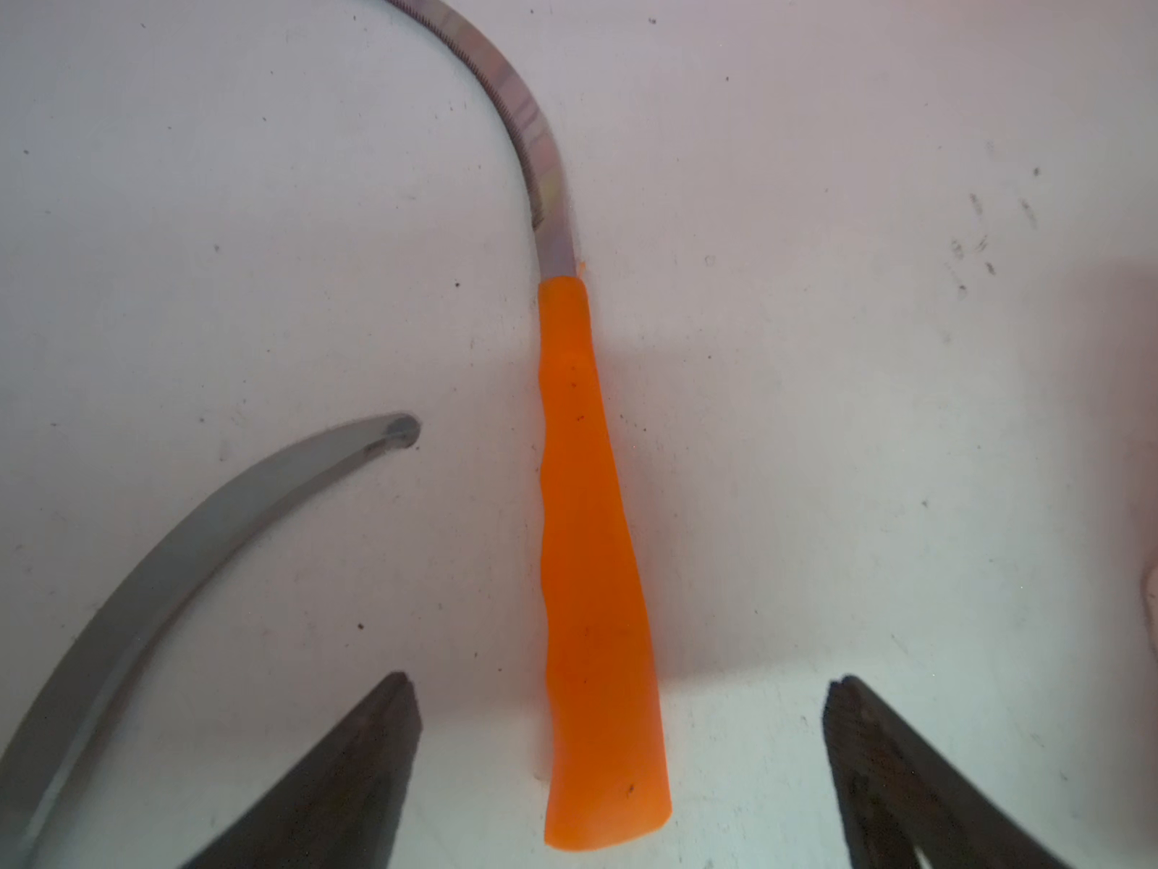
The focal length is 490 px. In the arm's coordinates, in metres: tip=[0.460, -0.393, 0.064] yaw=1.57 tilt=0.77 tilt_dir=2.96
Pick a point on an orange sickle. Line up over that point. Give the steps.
Orange sickle: pixel (593, 565)
Where the gripper would land: (597, 675)
Error right in the picture ≈ -0.001 m
Error up in the picture ≈ 0.025 m
Picture right, in the arm's axes = (cos(yaw), sin(yaw)) = (cos(1.57), sin(1.57)) = (0.001, 1.000)
Picture up, in the arm's axes = (-sin(yaw), cos(yaw)) = (-1.000, 0.001)
Move = error right * picture right + error up * picture up = -0.001 * (0.001, 1.000) + 0.025 * (-1.000, 0.001) = (-0.025, -0.001) m
Target = tip + move = (0.460, -0.393) + (-0.025, -0.001) = (0.435, -0.394) m
Length of the move = sqrt((-0.025)^2 + (-0.001)^2) = 0.025 m
Lined up before the move (within 0.02 m)? 0.025 >= 0.02, so no
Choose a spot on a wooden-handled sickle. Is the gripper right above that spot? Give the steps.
Wooden-handled sickle: pixel (182, 565)
Where the gripper would land: (597, 675)
Error right in the picture ≈ -0.110 m
Error up in the picture ≈ 0.026 m
Picture right, in the arm's axes = (cos(yaw), sin(yaw)) = (cos(1.57), sin(1.57)) = (0.001, 1.000)
Picture up, in the arm's axes = (-sin(yaw), cos(yaw)) = (-1.000, 0.001)
Move = error right * picture right + error up * picture up = -0.110 * (0.001, 1.000) + 0.026 * (-1.000, 0.001) = (-0.026, -0.110) m
Target = tip + move = (0.460, -0.393) + (-0.026, -0.110) = (0.434, -0.503) m
Length of the move = sqrt((-0.026)^2 + (-0.110)^2) = 0.113 m
Lined up (within 0.02 m)? 0.113 >= 0.02, so no
